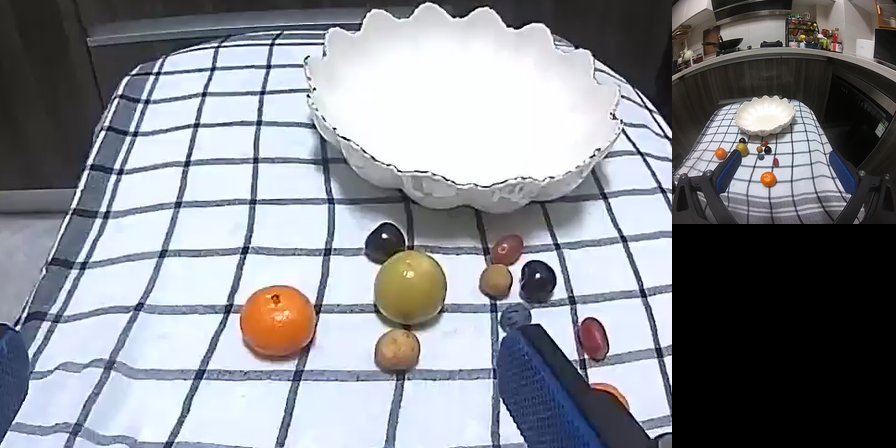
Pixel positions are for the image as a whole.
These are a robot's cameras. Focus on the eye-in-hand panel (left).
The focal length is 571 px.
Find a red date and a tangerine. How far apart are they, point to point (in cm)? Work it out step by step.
Red date: pixel (593, 337), depth ≈ 31.6 cm
Tangerine: pixel (277, 319), depth ≈ 33.7 cm
Gap in the image plane ≈ 20.8 cm
Depth gap = 33.7 − 31.6 = 2.1 cm
Total distance = √(gap in the image plane² + depth gap²) = √(20.8² + 2.1²) = 20.9 cm
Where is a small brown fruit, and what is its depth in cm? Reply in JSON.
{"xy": [397, 351], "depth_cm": 32.4}
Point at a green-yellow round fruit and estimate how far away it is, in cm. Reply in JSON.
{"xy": [408, 287], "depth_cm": 34.2}
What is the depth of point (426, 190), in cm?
39.0
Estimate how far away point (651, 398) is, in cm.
28.1
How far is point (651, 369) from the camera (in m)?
0.298
